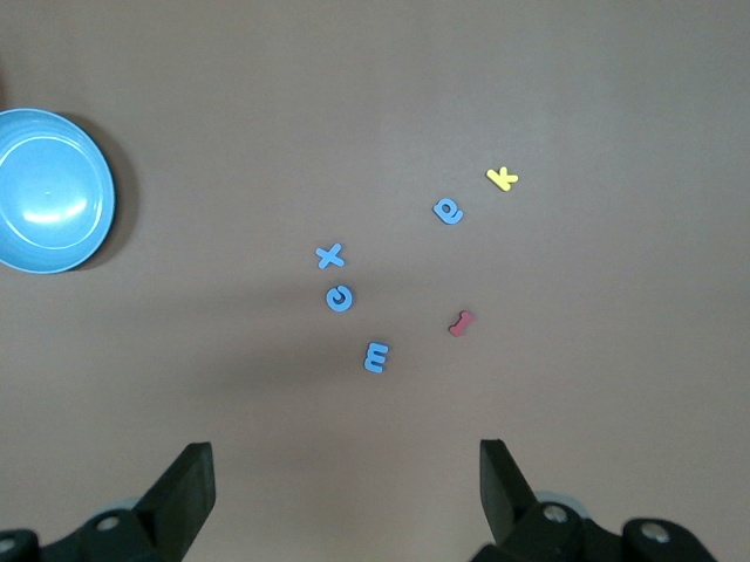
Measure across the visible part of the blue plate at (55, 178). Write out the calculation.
Actual size ≈ 18.9 cm
Edges: (57, 115), (57, 272)
Size in pixels = 272 − 115 = 157 px
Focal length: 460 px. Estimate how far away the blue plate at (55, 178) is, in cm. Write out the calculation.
Depth = focal length × actual size ÷ size in pixels = 460 × 18.9 ÷ 157 = 55.4 cm
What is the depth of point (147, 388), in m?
0.602
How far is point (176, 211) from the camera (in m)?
0.567
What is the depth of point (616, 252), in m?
0.550
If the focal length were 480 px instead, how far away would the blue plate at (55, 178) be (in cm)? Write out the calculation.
Depth = focal length × actual size ÷ size in pixels = 480 × 18.9 ÷ 157 = 57.8 cm
